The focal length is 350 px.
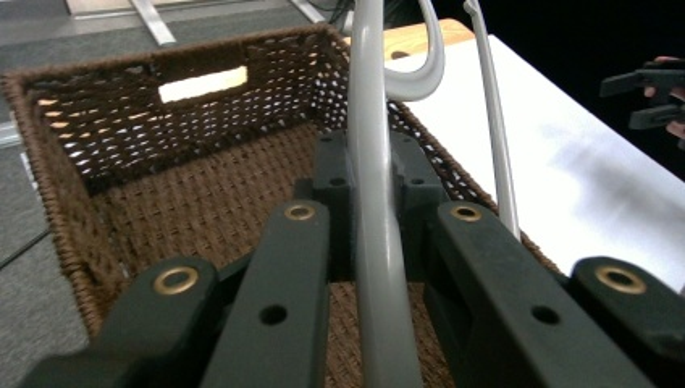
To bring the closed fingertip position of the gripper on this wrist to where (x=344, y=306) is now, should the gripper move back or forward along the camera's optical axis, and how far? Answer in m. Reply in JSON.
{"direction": "forward", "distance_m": 0.203}

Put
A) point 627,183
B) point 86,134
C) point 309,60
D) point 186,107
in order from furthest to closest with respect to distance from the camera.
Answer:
point 627,183 > point 309,60 > point 186,107 > point 86,134

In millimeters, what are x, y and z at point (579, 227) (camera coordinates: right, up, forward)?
(317, -44, 467)

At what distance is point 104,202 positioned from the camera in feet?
1.005

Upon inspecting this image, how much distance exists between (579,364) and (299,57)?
0.365m

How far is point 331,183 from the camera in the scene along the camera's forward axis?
9.1 cm

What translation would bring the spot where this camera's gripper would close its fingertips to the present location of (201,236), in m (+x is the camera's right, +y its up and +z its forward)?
(-0.131, -0.043, 0.205)

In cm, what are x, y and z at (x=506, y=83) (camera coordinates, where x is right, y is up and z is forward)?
(30.4, 20.6, 64.8)

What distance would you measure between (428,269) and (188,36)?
1.747 meters

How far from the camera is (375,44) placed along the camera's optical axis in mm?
112

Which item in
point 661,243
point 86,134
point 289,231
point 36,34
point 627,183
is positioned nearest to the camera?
point 289,231

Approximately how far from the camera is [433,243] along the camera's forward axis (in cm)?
8.2

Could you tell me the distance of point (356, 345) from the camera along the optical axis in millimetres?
295

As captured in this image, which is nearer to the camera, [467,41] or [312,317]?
[312,317]

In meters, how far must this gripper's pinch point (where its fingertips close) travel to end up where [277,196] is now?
0.261

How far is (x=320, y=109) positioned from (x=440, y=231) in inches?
14.10

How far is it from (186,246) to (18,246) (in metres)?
0.924

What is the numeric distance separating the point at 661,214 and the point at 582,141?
0.159 meters

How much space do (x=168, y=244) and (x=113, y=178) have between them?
0.285 ft

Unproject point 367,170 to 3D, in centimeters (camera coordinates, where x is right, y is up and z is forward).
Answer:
(0.7, 0.6, 9.4)

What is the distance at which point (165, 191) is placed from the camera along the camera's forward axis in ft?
1.079

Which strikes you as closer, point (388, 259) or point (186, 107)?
point (388, 259)

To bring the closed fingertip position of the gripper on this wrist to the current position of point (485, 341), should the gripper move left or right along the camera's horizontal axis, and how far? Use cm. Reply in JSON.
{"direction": "right", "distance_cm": 1.9}

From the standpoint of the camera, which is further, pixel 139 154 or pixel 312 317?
pixel 139 154

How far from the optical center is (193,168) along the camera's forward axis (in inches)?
13.79

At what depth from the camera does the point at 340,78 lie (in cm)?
36.5

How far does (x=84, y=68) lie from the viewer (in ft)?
0.804
